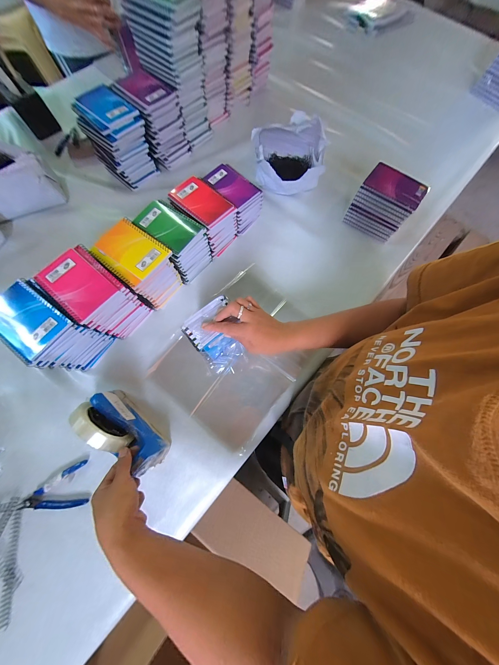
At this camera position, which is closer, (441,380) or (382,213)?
(441,380)

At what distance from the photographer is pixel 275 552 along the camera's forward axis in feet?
1.624

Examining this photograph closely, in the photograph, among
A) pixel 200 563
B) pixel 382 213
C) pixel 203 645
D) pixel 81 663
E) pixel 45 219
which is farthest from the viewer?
pixel 45 219

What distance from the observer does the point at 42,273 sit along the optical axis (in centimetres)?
37.8

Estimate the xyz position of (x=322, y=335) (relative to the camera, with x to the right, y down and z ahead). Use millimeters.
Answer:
(121, 4, 353)

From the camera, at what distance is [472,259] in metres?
0.229

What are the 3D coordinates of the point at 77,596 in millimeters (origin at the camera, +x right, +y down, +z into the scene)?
(-290, 443, 357)

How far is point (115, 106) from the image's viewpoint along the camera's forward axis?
50.3 cm

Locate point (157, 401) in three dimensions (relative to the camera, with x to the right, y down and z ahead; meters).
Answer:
(-0.192, 0.144, 0.442)

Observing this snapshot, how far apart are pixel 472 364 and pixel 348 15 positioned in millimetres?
1510

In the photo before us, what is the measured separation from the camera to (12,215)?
53.6cm

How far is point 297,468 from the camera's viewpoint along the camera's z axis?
0.284 m

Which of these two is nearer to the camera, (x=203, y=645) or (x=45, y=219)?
(x=203, y=645)

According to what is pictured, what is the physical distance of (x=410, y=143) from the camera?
28.07 inches

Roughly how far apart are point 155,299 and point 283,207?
42.6 centimetres

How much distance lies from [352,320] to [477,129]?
3.126 ft

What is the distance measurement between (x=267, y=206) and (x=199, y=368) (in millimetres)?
474

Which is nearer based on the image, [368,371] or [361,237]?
[368,371]

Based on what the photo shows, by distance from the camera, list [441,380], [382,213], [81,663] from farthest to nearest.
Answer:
[382,213], [81,663], [441,380]

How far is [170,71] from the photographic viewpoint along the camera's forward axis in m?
0.502

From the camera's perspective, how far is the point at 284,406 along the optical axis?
0.450 m

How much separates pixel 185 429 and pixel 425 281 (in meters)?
0.470

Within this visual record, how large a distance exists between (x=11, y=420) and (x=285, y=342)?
538mm
